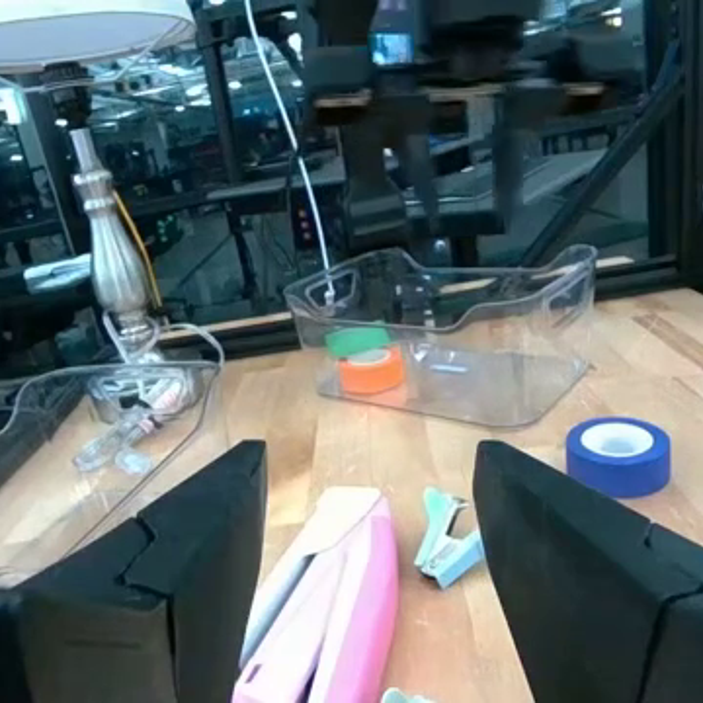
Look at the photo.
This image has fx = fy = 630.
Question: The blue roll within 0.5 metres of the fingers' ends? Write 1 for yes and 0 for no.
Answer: 1

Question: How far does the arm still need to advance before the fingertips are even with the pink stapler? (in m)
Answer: 0.157 metres

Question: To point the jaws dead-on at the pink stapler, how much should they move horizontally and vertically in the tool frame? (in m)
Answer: 0.002 metres to the left, then 0.161 metres down

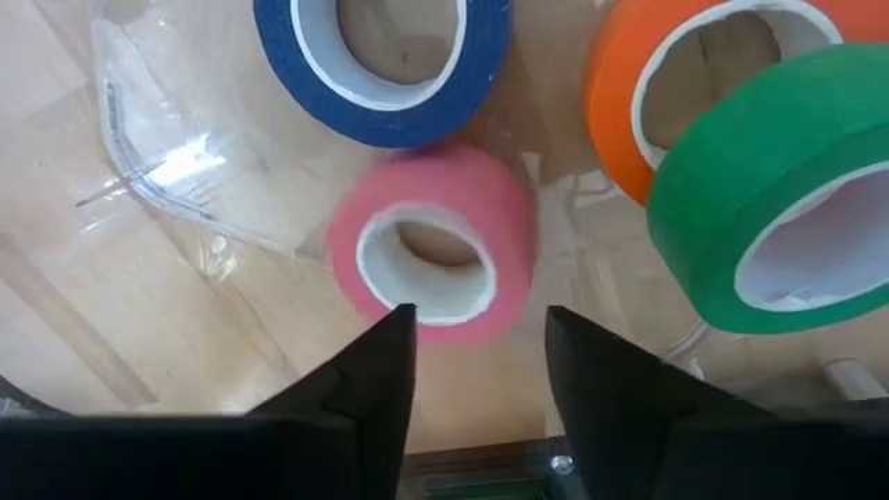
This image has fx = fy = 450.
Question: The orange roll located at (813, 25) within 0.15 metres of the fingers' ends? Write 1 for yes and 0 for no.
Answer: 1

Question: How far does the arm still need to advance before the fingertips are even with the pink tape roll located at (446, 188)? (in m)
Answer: 0.031 metres

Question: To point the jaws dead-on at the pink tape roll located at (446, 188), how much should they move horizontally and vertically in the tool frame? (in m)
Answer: 0.009 metres to the left, then 0.026 metres up

